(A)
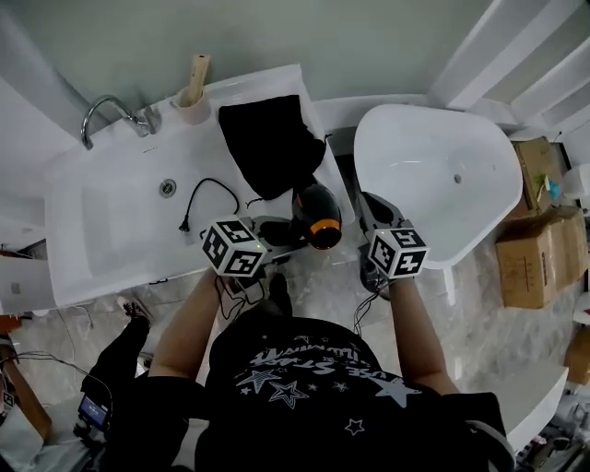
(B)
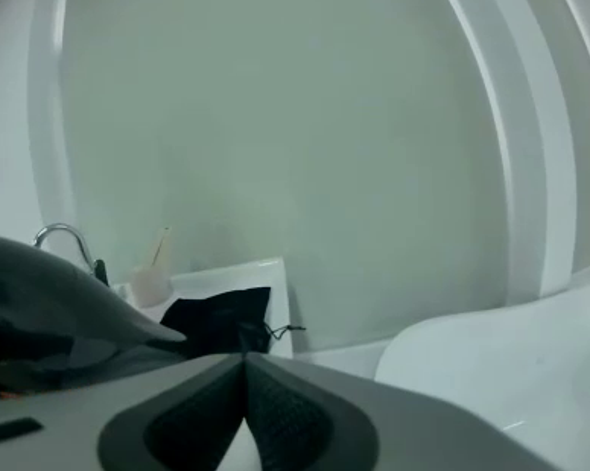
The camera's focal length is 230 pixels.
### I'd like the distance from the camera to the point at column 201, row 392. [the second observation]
roughly 6.6 centimetres

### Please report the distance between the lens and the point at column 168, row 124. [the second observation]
roughly 60.5 centimetres

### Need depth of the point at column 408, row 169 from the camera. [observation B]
roughly 68.9 centimetres

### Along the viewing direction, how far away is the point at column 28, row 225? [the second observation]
roughly 47.1 centimetres

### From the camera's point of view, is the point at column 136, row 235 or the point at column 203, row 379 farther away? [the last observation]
the point at column 136, row 235

